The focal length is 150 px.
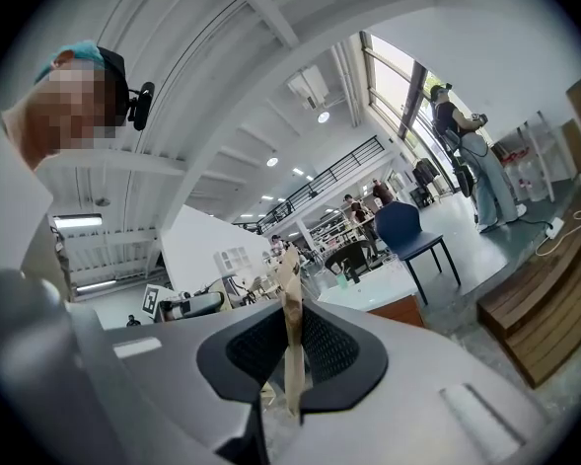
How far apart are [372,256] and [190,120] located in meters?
3.234

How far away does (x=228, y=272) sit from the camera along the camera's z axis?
390.3cm

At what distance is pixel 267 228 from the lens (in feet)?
28.701

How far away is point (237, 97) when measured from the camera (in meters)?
1.137

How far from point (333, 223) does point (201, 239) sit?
5737 mm

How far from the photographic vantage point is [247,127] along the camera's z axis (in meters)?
5.096

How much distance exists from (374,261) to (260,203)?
24.242 feet

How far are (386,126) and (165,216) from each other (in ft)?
22.755

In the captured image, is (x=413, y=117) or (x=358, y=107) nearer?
(x=413, y=117)

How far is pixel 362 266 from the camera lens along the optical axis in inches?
53.21

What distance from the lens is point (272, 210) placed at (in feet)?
27.657

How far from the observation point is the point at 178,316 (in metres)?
0.222

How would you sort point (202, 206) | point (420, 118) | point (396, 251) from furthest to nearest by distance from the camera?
point (202, 206) → point (420, 118) → point (396, 251)

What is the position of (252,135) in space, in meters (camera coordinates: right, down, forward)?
(-1.685, -4.103, 5.617)

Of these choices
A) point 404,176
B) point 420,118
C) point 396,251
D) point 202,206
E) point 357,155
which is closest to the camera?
point 396,251

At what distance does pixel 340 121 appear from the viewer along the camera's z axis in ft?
18.978

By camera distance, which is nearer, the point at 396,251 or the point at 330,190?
the point at 396,251

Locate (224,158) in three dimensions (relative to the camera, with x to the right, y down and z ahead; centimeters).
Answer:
(-297.5, -326.5, 597.2)

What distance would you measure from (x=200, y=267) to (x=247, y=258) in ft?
5.738

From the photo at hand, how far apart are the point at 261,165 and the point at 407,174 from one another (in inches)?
275.10

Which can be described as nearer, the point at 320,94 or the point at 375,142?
the point at 320,94

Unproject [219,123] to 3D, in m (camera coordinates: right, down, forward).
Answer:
(-0.762, -1.130, 1.284)

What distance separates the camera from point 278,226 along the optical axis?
26.328 ft
